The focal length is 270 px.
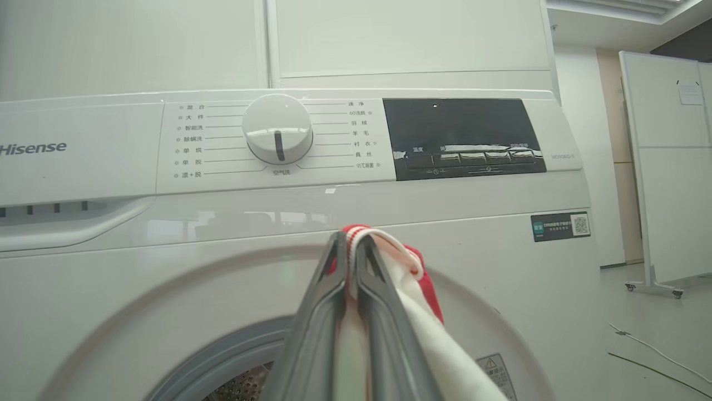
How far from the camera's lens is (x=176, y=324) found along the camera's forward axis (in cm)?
20.5

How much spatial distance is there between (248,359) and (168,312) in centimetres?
7.1

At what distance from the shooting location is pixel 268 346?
0.703ft

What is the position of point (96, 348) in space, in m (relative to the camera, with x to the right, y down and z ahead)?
(-0.192, 0.097, 0.193)

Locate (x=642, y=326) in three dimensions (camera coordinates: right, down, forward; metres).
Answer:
(1.646, 0.613, 1.451)

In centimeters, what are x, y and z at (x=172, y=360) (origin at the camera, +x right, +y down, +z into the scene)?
(-14.1, 11.0, 20.6)

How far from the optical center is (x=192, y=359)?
0.208 metres

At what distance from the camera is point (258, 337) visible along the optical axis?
0.698 feet

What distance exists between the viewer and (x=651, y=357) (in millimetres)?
1161

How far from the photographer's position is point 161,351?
0.204 m

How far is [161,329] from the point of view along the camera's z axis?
20.4cm

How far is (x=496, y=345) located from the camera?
225mm

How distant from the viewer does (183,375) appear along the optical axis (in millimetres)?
208
